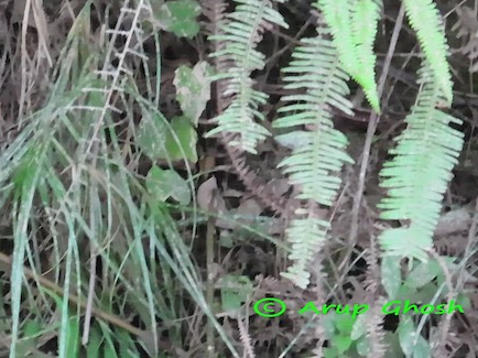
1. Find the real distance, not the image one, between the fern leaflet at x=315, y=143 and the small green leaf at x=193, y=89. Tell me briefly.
Somewhere around 0.132m.
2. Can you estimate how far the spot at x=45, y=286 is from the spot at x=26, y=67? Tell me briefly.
Close to 0.205m.
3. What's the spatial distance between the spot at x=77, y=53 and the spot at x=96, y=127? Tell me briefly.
Somewhere around 0.077m.
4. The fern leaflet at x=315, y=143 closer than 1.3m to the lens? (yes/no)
Yes.
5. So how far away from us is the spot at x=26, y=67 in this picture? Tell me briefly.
1.021m.
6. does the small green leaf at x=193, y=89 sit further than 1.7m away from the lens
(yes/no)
No.
